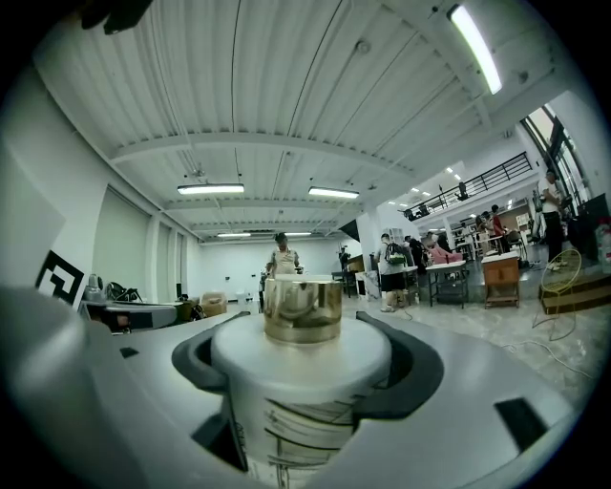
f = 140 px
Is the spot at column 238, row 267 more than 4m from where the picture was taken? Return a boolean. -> true
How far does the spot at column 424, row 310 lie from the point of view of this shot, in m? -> approx. 2.069m
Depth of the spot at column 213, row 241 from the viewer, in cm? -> approx. 534.4cm
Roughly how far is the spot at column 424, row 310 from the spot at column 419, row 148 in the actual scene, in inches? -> approx. 118.1in
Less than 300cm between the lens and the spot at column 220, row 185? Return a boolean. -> true
